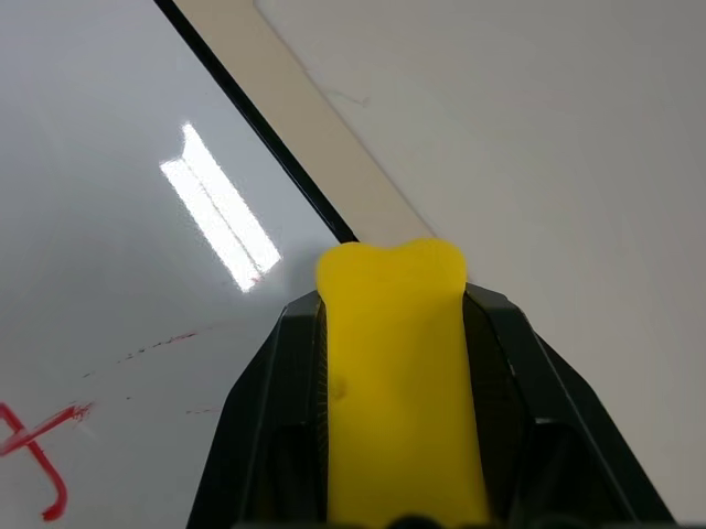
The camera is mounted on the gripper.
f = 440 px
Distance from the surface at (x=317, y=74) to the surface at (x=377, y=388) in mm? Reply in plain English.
The surface at (x=377, y=388) and the surface at (x=317, y=74) are 90 millimetres apart.
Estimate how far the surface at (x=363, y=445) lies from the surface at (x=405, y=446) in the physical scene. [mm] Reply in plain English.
The real-world distance between the surface at (x=405, y=446) and the surface at (x=363, y=445) is approximately 7 millimetres.
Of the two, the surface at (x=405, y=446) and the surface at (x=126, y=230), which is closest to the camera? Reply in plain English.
Of the surface at (x=405, y=446) and the surface at (x=126, y=230), the shallower in depth is the surface at (x=405, y=446).
